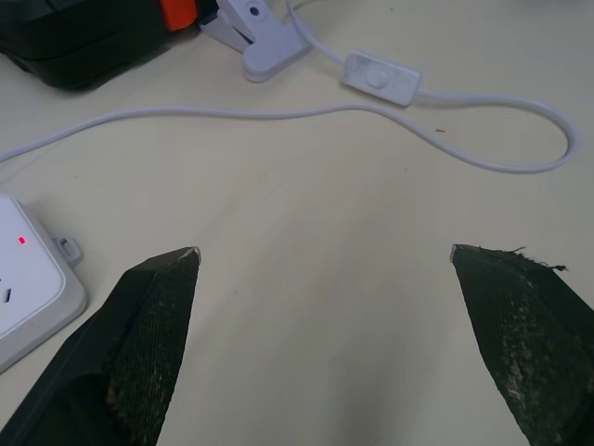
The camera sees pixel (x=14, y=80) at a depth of 30.7 centimeters.
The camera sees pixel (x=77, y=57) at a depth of 27.0 centimeters.
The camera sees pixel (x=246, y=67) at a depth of 28.5 centimeters.
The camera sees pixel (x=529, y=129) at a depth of 25.7 centimeters.
